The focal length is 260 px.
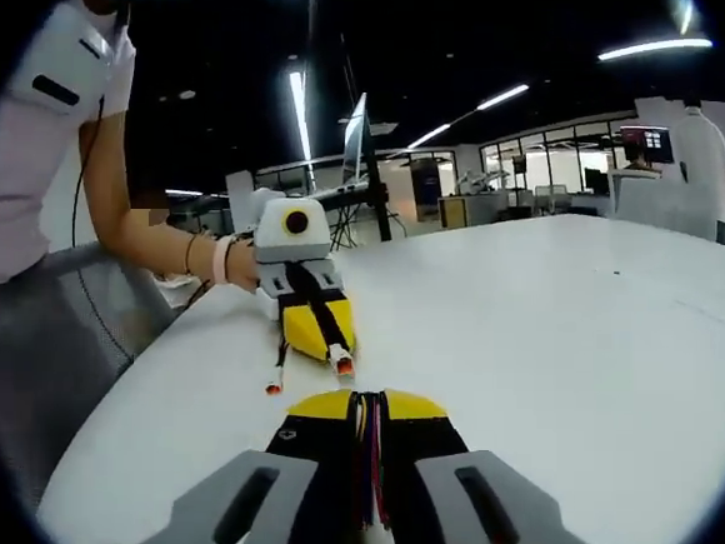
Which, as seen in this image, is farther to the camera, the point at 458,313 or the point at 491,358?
the point at 458,313

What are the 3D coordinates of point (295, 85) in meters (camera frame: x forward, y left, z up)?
(2.552, 0.817, 2.285)

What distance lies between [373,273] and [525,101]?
18.316 ft

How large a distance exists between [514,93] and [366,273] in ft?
15.583

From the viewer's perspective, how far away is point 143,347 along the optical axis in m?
0.247

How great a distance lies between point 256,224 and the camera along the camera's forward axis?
0.836ft

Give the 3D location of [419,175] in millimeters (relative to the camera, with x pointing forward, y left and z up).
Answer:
(5378, -1239, 2103)

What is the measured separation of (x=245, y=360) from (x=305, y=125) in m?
4.817

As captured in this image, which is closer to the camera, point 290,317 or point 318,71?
point 290,317

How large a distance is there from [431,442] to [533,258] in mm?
377

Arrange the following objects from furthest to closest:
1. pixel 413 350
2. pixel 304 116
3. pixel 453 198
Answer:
pixel 453 198
pixel 304 116
pixel 413 350

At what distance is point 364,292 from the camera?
1.091 feet

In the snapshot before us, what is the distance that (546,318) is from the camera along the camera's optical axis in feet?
0.610

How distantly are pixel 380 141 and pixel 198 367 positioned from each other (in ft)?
19.339

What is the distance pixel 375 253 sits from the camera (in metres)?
0.559

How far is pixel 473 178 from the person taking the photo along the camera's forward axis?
5.028 metres

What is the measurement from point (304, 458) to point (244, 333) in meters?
0.231

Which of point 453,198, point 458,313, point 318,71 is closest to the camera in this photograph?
point 458,313

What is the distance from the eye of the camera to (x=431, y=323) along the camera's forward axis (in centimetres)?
22.5

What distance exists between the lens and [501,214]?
15.309 feet

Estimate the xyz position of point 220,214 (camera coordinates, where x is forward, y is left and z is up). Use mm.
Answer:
(4984, 3054, 1247)

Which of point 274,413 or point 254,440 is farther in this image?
point 274,413

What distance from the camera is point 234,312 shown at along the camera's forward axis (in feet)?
1.093
